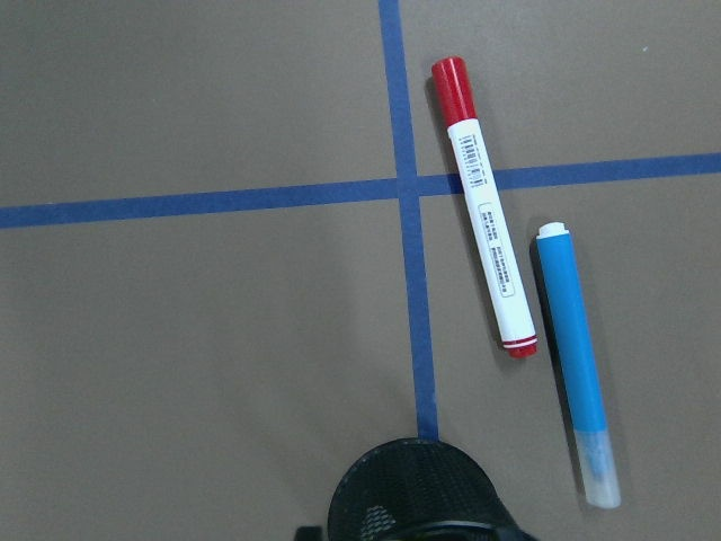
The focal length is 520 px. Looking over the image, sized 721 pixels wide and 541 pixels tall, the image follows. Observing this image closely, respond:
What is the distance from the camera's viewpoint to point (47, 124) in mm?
249

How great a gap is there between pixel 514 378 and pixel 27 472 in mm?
233

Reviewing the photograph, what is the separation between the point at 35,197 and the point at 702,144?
0.326m

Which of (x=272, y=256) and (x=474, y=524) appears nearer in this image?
(x=474, y=524)

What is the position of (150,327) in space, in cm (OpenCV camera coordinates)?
(-9.9, 2.8, 24.6)

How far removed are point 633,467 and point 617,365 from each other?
49mm

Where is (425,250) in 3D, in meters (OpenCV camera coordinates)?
(0.031, -0.009, 0.251)

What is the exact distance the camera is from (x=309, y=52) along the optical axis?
0.254 metres

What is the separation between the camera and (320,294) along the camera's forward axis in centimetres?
24.9

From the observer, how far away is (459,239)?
25.2 centimetres

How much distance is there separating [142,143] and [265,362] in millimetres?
120

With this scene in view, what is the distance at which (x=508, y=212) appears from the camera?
0.254 metres

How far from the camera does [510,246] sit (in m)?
0.241

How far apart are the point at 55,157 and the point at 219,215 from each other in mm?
83

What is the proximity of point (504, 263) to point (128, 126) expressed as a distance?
7.45 inches

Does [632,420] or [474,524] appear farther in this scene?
[632,420]

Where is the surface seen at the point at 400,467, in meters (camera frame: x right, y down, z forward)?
(0.017, 0.085, 0.222)

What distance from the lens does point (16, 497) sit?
24.1 centimetres

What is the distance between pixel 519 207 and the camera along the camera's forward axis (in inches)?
9.99

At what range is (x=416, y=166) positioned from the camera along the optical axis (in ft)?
0.830
